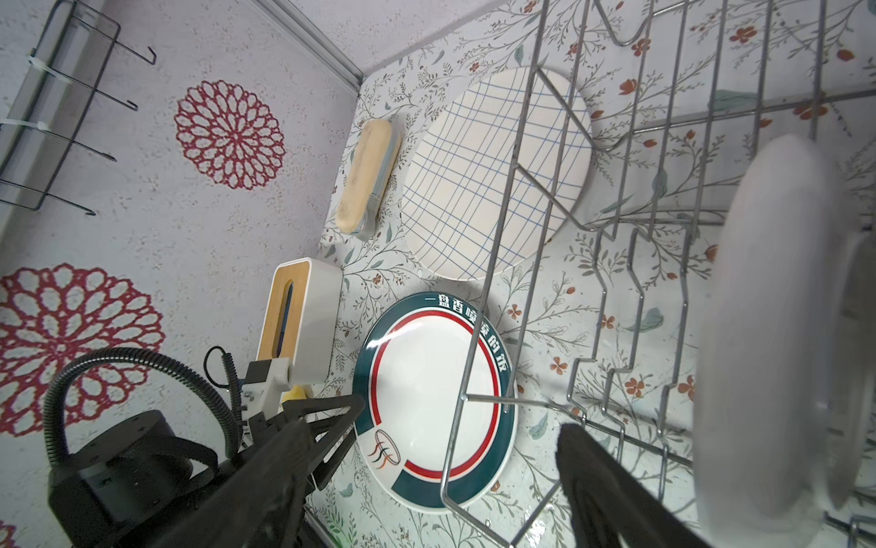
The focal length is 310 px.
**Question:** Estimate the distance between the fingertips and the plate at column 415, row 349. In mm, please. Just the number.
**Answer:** 286

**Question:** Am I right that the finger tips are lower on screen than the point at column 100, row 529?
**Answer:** no

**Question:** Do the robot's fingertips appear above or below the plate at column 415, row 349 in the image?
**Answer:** below

